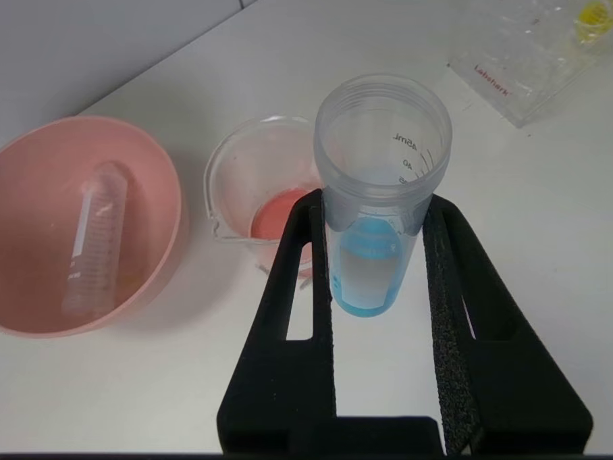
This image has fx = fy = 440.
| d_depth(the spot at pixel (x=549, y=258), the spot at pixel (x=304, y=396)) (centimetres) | 25.1 |
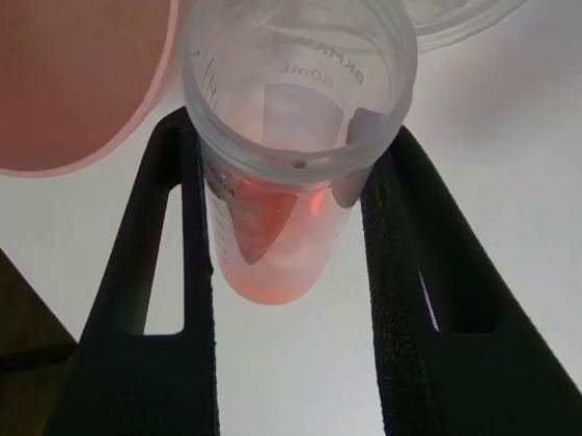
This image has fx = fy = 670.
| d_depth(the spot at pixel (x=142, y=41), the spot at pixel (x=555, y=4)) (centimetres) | 4.3 |
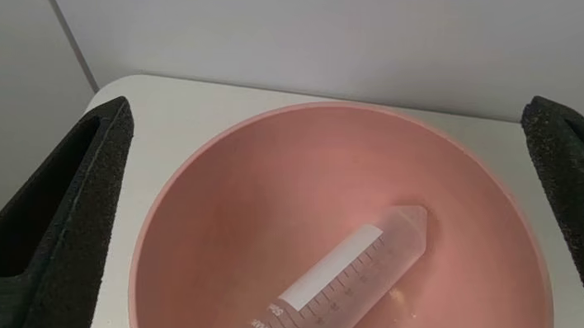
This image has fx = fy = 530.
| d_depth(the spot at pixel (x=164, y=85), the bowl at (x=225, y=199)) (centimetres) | 9.7 |
